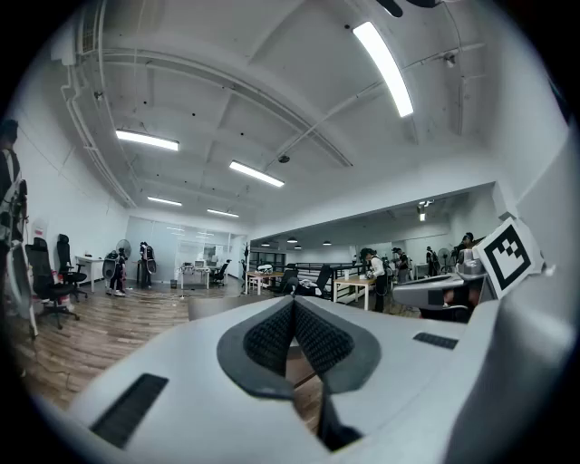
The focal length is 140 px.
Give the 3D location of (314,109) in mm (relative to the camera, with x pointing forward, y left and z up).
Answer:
(1637, -378, 1859)

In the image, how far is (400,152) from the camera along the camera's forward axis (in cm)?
198.2

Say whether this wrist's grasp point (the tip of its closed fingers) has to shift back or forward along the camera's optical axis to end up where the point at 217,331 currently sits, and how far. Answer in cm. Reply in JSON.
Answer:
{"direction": "back", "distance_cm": 5.4}

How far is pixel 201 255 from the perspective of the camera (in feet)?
14.59

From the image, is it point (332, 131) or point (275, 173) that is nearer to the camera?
point (332, 131)

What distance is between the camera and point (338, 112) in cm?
170.2

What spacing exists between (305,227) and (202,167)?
129.95 inches

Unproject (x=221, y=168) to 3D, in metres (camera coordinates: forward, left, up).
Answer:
(3.266, 1.841, 1.722)

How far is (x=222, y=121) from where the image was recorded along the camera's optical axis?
6.377ft

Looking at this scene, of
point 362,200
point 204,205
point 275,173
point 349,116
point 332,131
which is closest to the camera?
point 349,116

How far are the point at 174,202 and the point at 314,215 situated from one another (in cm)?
419.1

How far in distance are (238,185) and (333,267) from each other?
3668 mm

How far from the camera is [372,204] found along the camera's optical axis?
92.47 inches

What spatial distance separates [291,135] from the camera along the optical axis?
234.4 centimetres

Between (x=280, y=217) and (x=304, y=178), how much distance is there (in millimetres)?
1474

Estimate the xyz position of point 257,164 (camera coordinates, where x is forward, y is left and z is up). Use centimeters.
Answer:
(319.5, 80.9, 170.2)

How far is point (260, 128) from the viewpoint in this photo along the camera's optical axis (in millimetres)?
2170

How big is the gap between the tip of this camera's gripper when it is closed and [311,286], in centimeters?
279.8

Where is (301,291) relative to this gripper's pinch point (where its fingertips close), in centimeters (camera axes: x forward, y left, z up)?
(255.0, -22.6, -117.1)

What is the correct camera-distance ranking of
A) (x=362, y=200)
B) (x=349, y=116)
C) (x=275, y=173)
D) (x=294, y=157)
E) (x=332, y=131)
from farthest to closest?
(x=275, y=173), (x=294, y=157), (x=362, y=200), (x=332, y=131), (x=349, y=116)

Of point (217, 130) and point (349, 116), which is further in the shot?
point (217, 130)

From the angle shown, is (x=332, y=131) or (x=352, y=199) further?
(x=352, y=199)

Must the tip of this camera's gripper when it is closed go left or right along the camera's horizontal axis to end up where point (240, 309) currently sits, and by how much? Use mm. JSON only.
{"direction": "left", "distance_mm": 42}

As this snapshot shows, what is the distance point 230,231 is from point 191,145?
350.2 cm

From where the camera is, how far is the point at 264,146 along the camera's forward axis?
2623 mm

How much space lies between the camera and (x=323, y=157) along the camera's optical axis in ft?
9.26

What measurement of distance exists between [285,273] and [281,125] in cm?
330.8
